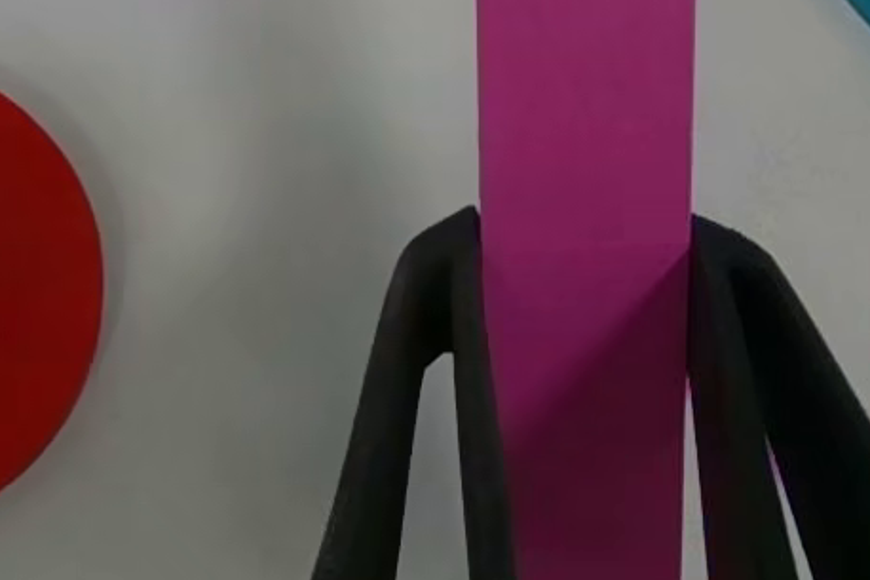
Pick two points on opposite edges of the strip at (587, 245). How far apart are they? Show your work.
True size ≈ 1.9 cm
Edge pixels: (481, 245), (690, 245)
Size in the image = 690 - 481 = 209 px
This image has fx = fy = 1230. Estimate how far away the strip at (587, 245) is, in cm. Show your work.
Distance = focal length · true size / size in the image = 1230 · 1.9 / 209 = 11.2 cm
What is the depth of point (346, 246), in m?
0.188
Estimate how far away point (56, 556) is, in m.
0.165
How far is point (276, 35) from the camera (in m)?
0.194
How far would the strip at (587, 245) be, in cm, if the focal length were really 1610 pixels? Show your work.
Distance = focal length · true size / size in the image = 1610 · 1.9 / 209 = 14.6 cm
